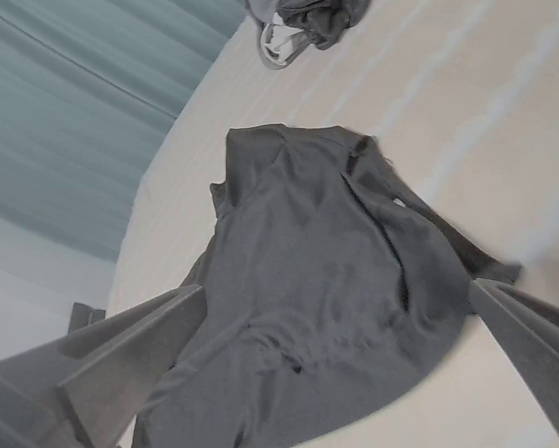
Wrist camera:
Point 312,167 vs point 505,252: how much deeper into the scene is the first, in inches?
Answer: The camera's distance to point 312,167 is greater than its distance to point 505,252 by 6.0 in.
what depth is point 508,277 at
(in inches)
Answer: The camera is separated from point 508,277 by 4.6 in.
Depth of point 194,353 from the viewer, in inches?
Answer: From the viewpoint of this photo, point 194,353 is 14.6 in away.
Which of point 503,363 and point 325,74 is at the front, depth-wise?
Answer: Of point 503,363 and point 325,74, the lower depth value goes to point 503,363.
